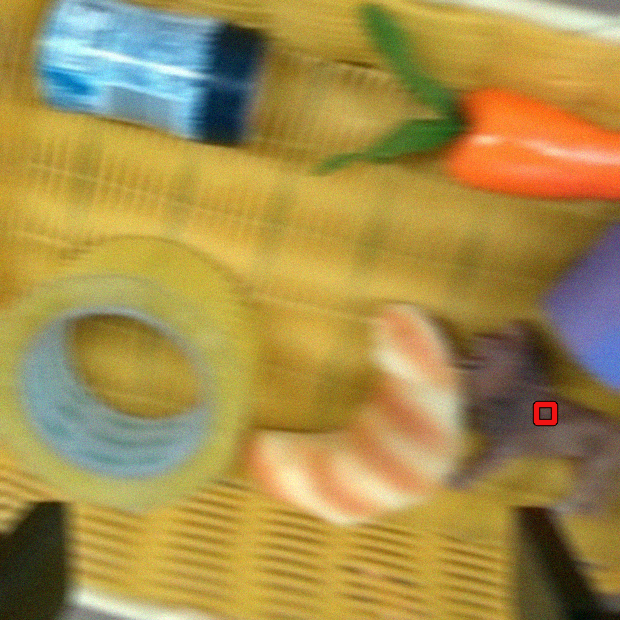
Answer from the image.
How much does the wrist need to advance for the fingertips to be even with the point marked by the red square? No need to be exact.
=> 7 in ahead.
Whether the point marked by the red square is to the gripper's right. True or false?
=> true
